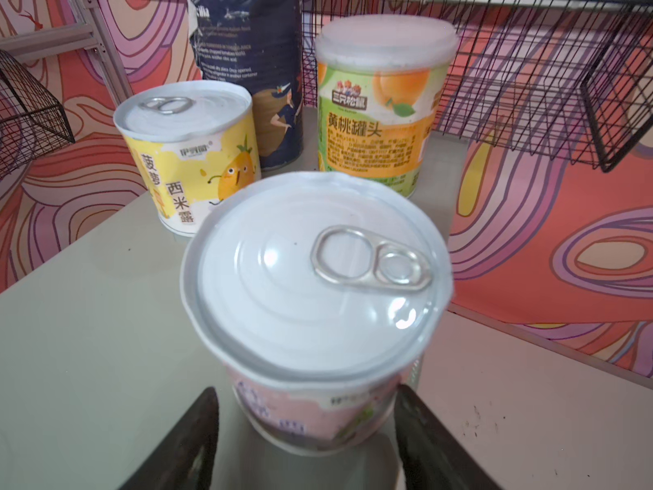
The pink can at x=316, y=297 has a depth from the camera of 2.7 in.
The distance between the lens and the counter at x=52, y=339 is 4.7 in.
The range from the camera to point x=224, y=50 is 6.3 in.
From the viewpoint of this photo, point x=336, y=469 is 3.8 in away.
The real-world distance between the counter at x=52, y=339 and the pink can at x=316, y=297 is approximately 5.5 in.
